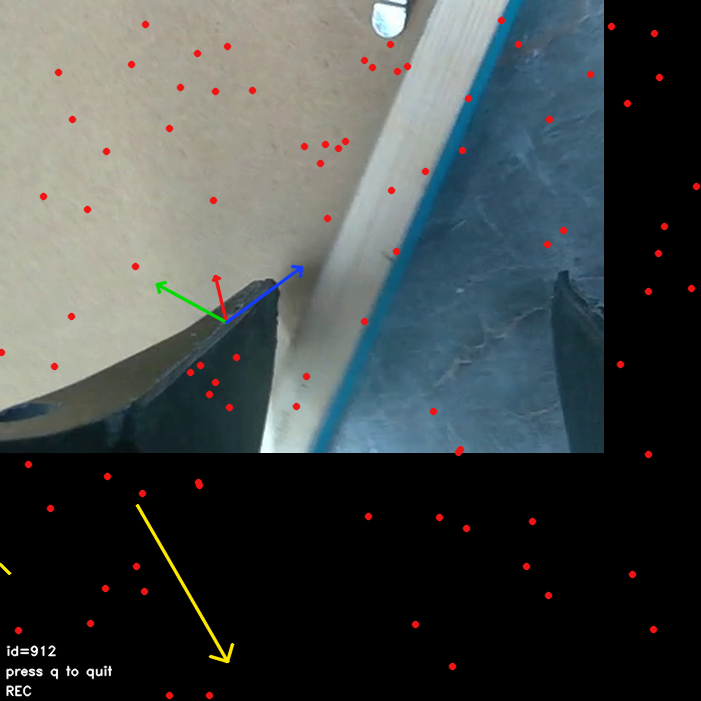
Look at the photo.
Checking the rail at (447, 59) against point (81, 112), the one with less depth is the rail at (447, 59).
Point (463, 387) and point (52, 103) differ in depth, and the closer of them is point (463, 387).
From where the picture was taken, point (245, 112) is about 171 mm away.
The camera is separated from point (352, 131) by 162 mm.
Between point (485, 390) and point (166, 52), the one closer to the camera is point (485, 390).
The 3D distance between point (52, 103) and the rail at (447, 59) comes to 112 mm.
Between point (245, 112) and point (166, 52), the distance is 28 mm.
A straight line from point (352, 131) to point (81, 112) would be 78 mm long.
